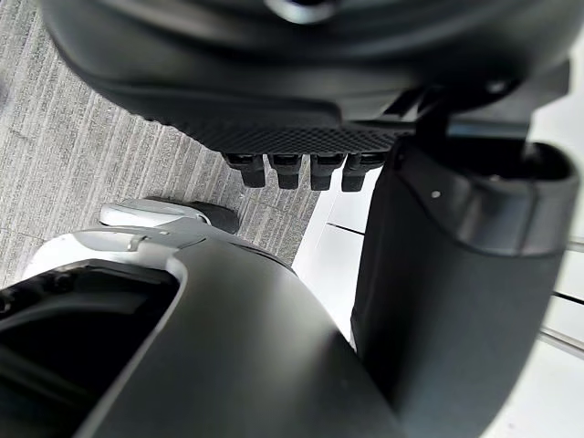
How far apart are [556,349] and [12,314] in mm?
263

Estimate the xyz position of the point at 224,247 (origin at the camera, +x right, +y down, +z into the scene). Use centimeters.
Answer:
(-3.1, 0.5, 10.0)

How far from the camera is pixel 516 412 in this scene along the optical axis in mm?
184

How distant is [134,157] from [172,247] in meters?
0.51

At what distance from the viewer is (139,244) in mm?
98

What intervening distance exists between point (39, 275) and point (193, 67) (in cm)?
7.5

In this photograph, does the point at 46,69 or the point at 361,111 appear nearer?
the point at 361,111

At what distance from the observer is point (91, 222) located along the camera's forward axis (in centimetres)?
49.5

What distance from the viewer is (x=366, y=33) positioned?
0.129 ft

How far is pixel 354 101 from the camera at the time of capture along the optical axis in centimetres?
5.0

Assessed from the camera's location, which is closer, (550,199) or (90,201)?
(550,199)

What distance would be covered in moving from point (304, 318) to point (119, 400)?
0.04m

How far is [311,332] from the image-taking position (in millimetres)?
62

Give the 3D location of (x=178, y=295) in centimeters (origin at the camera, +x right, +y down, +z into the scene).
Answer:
(-3.0, 1.4, 6.2)

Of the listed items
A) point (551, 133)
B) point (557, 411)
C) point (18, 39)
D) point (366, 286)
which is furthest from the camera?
point (18, 39)

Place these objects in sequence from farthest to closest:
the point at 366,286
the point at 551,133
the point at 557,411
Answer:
the point at 551,133 > the point at 557,411 > the point at 366,286

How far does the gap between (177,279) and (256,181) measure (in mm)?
79

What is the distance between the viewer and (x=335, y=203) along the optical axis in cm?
55.8

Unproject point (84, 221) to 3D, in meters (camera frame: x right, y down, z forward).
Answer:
(-0.407, -0.023, 0.490)

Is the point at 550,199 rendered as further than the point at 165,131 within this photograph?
No

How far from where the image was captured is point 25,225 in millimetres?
464

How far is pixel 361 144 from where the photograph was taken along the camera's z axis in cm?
7.4

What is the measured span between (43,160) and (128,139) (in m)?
0.14
